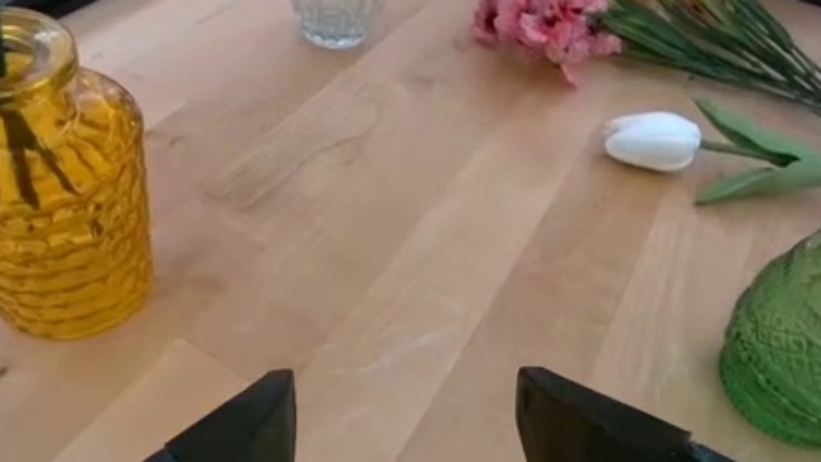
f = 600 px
To centre the yellow vase, which direction would be productive to pan, left or right? Answer: left
Sweeping sideways from the photo's centre, which direction gets you to the edge without ever passing the yellow vase, right or left? Answer: right
